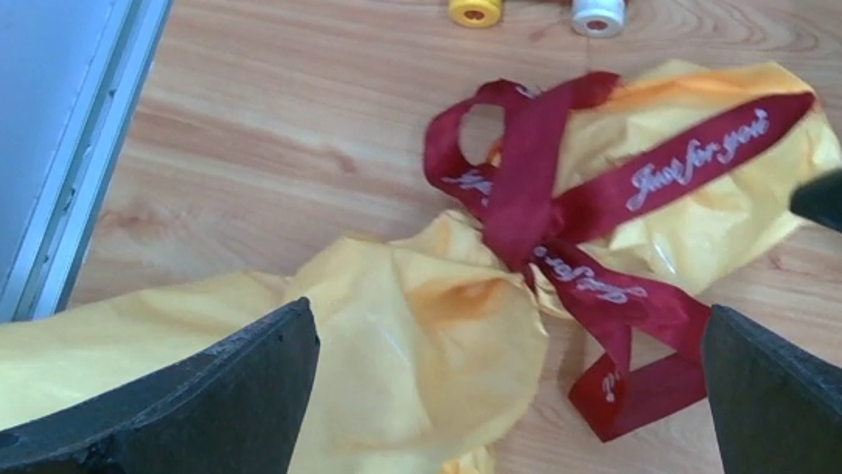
Should you shift left or right to be lined up with the orange-yellow paper at [427, 316]? left
Is the dark red ribbon at [538, 223] within a radius of 20 centimeters around the gripper fingertips? yes
tcp to the orange-yellow paper at [427, 316] along the approach axis, how far 6.1 centimeters
